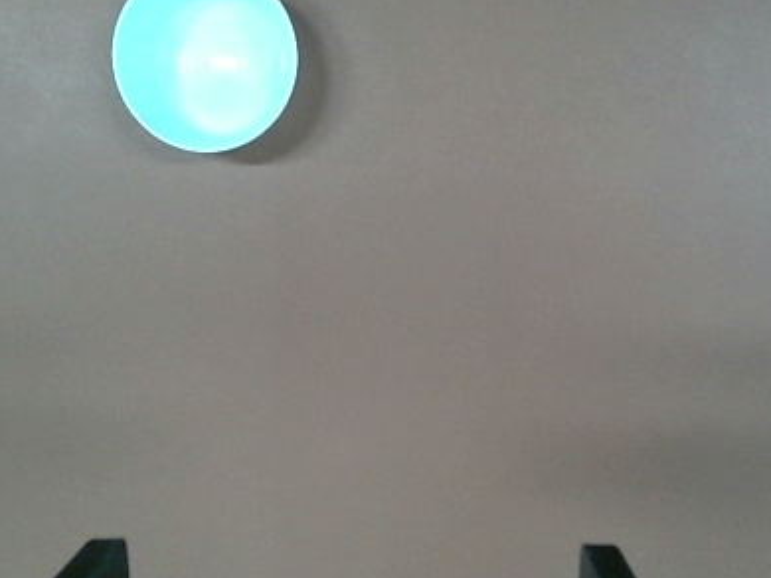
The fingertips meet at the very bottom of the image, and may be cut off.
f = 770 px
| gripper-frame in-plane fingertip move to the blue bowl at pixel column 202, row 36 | 12.9 cm left / 18.5 cm up |
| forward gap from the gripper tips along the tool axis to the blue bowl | 38.2 cm |
